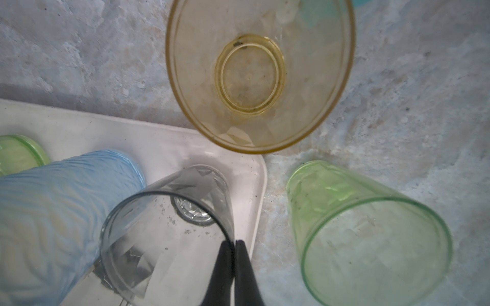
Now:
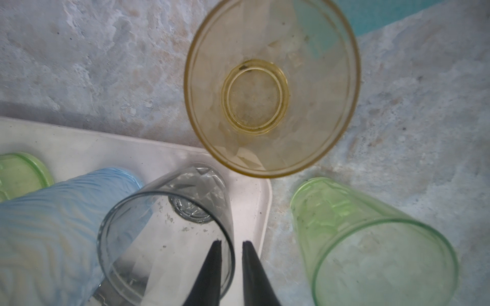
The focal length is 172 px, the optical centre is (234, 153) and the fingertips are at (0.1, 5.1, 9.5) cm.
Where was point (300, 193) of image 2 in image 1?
[296, 176]
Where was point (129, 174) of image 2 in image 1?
[124, 156]
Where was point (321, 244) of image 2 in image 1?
[311, 223]
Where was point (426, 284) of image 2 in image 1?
[421, 267]
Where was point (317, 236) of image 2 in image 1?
[308, 216]
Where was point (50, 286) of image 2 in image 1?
[41, 259]
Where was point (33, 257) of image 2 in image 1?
[22, 230]
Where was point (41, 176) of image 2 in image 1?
[39, 158]
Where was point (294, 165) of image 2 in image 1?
[285, 140]
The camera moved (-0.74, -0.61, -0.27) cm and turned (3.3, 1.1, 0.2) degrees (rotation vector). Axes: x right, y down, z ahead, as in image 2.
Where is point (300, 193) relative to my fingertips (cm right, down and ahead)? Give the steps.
Match in image 1: (296, 176)
Lens distortion: small
Corrected for the turn = (296, 176) rotated by (-3.3, -1.1, -0.2) degrees = (293, 186)
Shift in x = 293 - 300 = -7 px, too small to triangulate
Estimated depth ≈ 15.2 cm
Right of the camera ≈ 5.9 cm
Down from the camera ≈ 3.3 cm
From the fingertips = (right, down, depth) - fingertips = (5.9, 3.3, 15.2) - (0.1, 5.1, 9.5) = (5.8, -1.8, 5.7) cm
Between the fingers? no
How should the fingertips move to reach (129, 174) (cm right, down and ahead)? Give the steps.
Match in image 1: (124, 156)
Lens distortion: small
Corrected for the turn = (124, 156) rotated by (-3.3, -1.1, -0.2) degrees = (119, 166)
Shift in x = 119 - 129 = -10 px
Pixels from centre = 119 - 234 = -115 px
Depth = (focal length × move right - pixels from centre × move ahead) / shift = (172 × (-0.74) - (-115) × (-0.27)) / (-10) = (-127.28 - 31.05) / (-10) = -158.33 / (-10) = 15.8 cm
Right of the camera = (x - centre x) × depth / focal length = (129 - 234) × 15.8 / 172 = -9.6 cm
Down from the camera = (y - centre y) × depth / focal length = (174 - 153) × 15.8 / 172 = 1.9 cm
From the fingertips = (right, down, depth) - fingertips = (-9.6, 1.9, 15.8) - (0.1, 5.1, 9.5) = (-9.7, -3.2, 6.3) cm
Between the fingers? no
